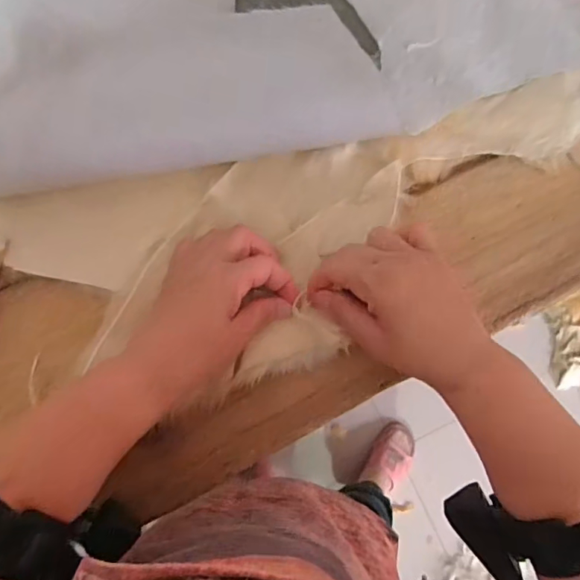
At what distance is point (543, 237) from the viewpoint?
41.2 centimetres

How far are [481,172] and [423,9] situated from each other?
6.14 inches

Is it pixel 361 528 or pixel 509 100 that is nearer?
pixel 509 100

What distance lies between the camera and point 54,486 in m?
0.282

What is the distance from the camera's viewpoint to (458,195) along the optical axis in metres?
0.416

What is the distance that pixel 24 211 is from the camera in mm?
386

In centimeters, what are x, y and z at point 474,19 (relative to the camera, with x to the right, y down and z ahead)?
(16.8, -24.4, 42.9)

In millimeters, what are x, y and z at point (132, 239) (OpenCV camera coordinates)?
(-122, -39, 387)

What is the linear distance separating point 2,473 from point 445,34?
1.540 feet

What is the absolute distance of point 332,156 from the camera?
406mm

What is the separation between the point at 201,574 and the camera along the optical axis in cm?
25.2

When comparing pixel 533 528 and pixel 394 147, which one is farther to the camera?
pixel 394 147

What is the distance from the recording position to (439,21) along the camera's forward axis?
0.428 meters

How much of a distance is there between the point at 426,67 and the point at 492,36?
0.069 meters

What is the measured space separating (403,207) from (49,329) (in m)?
0.303

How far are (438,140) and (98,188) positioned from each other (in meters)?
0.284

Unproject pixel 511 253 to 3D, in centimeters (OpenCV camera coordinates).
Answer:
(19.6, -3.2, 40.8)

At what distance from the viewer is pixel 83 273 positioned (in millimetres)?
388

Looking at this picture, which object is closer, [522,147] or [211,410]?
[211,410]

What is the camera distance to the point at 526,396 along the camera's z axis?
0.310 metres

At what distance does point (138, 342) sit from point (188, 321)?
36 mm

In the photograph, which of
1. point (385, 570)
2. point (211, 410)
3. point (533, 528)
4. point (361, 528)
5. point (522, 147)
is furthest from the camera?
point (361, 528)

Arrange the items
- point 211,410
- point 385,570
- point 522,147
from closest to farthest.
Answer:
1. point 211,410
2. point 522,147
3. point 385,570
